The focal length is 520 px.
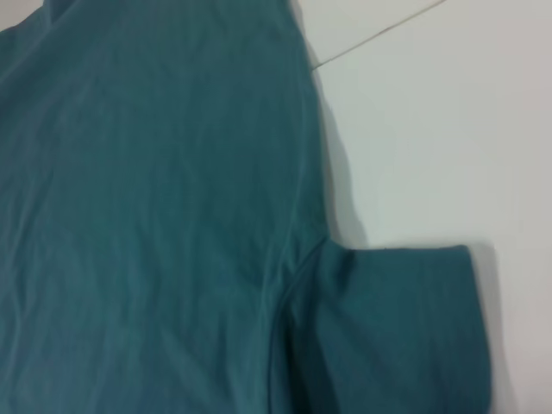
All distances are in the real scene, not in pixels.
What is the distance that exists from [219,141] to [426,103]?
136 millimetres

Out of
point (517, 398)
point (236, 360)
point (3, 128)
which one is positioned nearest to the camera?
point (517, 398)

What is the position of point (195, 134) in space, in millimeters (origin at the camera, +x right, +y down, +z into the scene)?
(-60, -52, 364)

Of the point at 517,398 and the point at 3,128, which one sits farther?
the point at 3,128

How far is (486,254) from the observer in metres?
0.238

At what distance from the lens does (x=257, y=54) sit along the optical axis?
369mm

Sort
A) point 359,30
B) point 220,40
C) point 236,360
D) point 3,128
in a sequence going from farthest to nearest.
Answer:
point 3,128, point 220,40, point 359,30, point 236,360

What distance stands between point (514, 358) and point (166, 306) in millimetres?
186

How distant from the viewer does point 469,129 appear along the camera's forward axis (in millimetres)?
268

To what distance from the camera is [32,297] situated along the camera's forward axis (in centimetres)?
37.1

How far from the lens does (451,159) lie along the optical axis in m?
0.266

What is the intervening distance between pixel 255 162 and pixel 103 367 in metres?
0.152

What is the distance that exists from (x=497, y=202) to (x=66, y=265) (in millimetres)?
282

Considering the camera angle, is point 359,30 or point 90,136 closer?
point 359,30

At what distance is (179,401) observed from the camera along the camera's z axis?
27.3cm

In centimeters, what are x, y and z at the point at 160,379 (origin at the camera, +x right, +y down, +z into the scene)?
(-6.5, 9.3, 28.5)

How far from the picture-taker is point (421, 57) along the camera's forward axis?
303 millimetres

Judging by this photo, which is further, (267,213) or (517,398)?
(267,213)

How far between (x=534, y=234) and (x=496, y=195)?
0.084ft

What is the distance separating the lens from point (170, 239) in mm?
330

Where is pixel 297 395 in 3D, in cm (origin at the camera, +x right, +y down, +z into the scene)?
(0.8, 8.7, 24.5)

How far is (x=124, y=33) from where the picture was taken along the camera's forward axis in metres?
0.469

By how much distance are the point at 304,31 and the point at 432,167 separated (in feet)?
0.496
